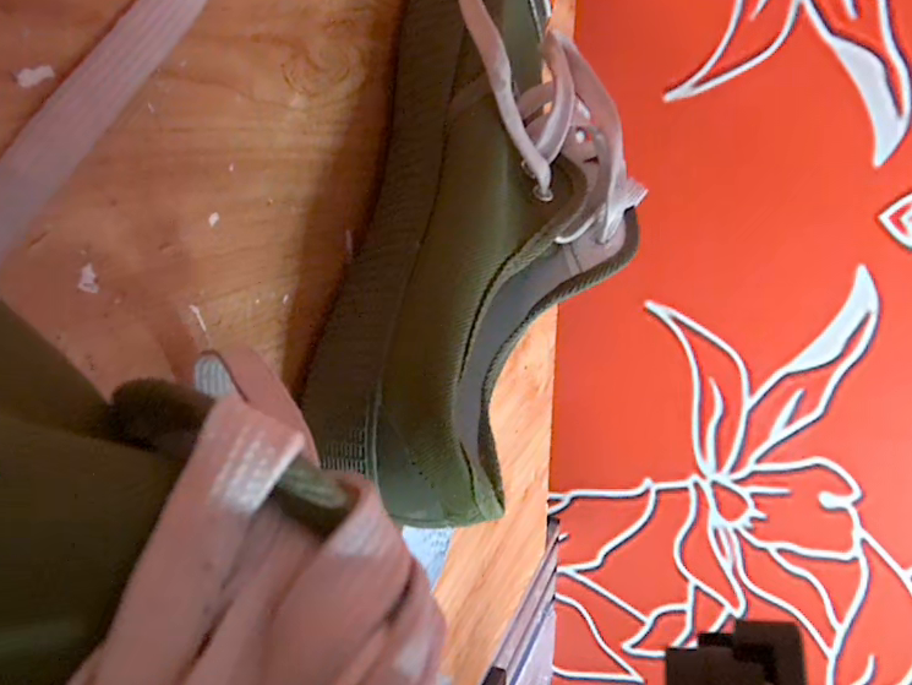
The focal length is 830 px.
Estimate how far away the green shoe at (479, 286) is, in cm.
29.4
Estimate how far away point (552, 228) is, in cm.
30.3
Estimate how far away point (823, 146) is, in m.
0.650
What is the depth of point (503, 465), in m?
0.573
